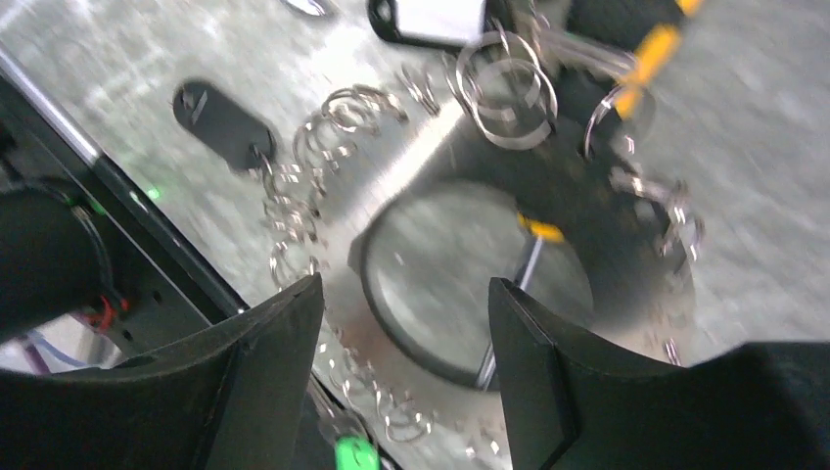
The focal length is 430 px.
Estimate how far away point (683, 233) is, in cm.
13.5
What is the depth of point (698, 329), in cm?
14.4
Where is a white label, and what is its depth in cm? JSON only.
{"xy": [444, 22], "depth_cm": 13.3}
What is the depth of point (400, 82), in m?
0.147
